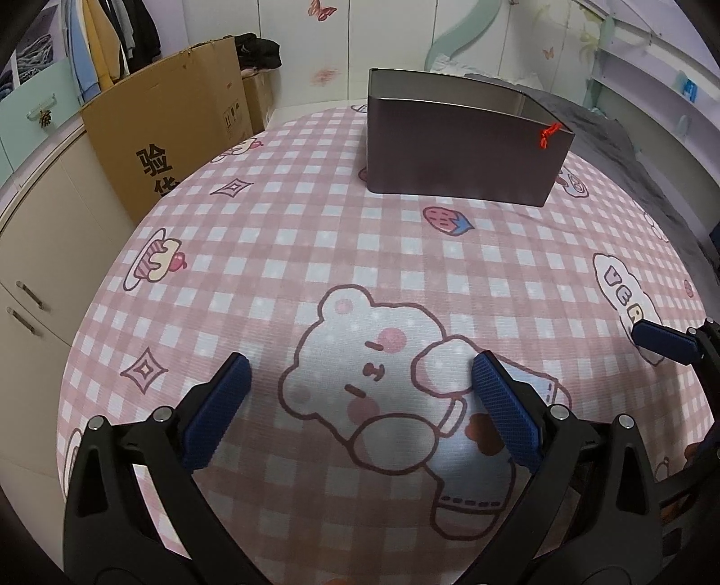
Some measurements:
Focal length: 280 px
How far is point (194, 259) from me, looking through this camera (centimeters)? 15
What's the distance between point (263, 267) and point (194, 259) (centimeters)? 5
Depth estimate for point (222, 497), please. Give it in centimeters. 7
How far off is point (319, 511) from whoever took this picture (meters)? 0.07
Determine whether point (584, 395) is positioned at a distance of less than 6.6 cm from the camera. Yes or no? No.
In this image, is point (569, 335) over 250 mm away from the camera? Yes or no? No.
